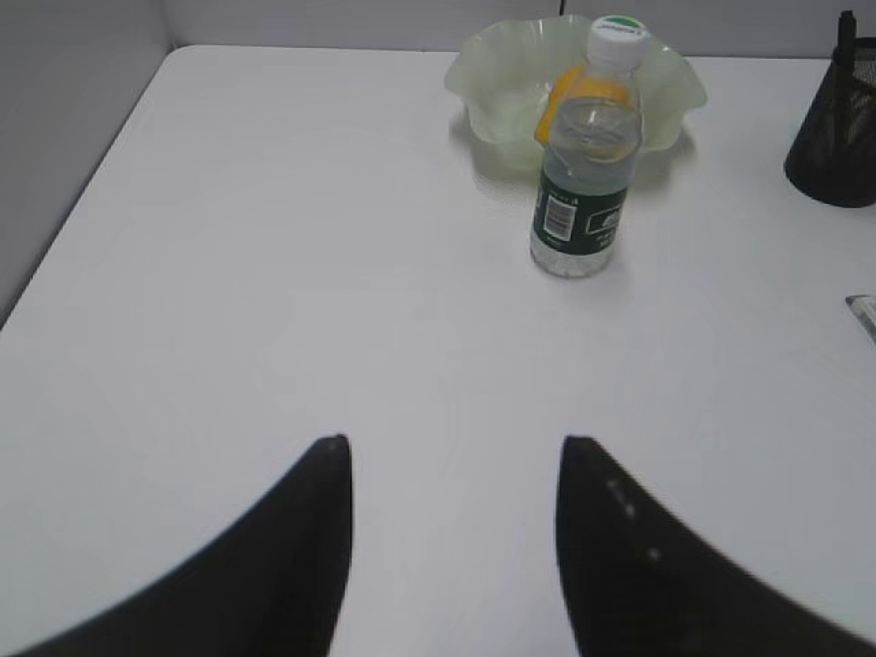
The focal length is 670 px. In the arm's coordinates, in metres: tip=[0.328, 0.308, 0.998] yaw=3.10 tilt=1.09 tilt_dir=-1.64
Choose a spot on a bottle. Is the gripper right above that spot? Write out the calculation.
Bottle: at (591, 149)
Where the gripper would land: below the picture
Error right in the picture ≈ 0.093 m
Error up in the picture ≈ 0.284 m
Picture right, in the arm's axes = (cos(yaw), sin(yaw)) = (cos(3.10), sin(3.10)) = (-0.999, 0.042)
Picture up, in the arm's axes = (-sin(yaw), cos(yaw)) = (-0.042, -0.999)
Move = error right · picture right + error up · picture up = 0.093 · (-0.999, 0.042) + 0.284 · (-0.042, -0.999) = (-0.105, -0.280) m
Target = tip + move = (0.328, 0.308) + (-0.105, -0.280) = (0.223, 0.028) m
Length of the move = √((-0.105)² + (-0.280)²) = 0.299 m
Lined up (within 0.02 m)? 0.299 ≥ 0.02, so no
